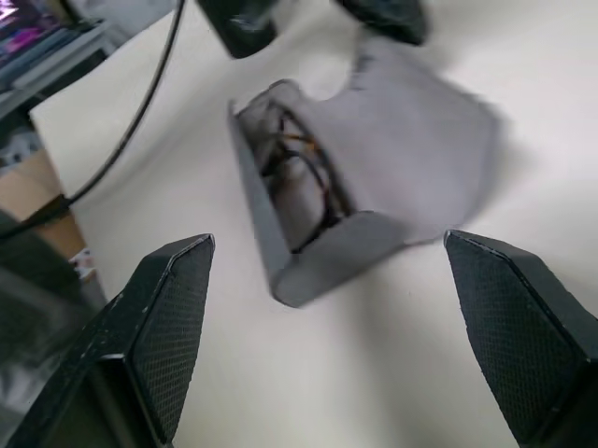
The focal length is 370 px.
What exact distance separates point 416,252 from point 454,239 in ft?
0.198

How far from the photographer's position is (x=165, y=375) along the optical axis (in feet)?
0.219

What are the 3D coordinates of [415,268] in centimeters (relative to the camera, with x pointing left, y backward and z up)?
(-5.0, -15.4, -1.9)

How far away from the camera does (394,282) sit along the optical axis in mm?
154

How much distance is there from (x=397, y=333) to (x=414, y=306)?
13 millimetres

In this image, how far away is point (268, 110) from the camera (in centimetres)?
22.2

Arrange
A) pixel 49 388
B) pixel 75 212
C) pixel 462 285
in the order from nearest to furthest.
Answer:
pixel 49 388, pixel 462 285, pixel 75 212

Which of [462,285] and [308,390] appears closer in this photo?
[462,285]

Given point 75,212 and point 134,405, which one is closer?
point 134,405

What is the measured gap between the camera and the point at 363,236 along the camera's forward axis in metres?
0.149

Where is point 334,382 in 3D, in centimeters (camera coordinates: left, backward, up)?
(-1.4, -13.8, -6.0)

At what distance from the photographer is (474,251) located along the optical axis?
0.287 feet

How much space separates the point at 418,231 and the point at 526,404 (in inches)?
3.96

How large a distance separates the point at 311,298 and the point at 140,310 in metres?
0.106

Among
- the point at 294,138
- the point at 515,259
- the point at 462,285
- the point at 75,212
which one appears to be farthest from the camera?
the point at 75,212

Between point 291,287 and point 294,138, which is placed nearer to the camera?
point 291,287

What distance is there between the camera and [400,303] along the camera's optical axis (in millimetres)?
147

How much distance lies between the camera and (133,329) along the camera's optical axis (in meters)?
0.059

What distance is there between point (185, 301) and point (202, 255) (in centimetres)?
1.6

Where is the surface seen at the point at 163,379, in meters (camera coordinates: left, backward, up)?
(0.024, -0.066, -0.028)

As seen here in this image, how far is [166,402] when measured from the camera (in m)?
0.067

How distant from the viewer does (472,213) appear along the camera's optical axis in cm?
15.8

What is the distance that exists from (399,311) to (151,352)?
107mm
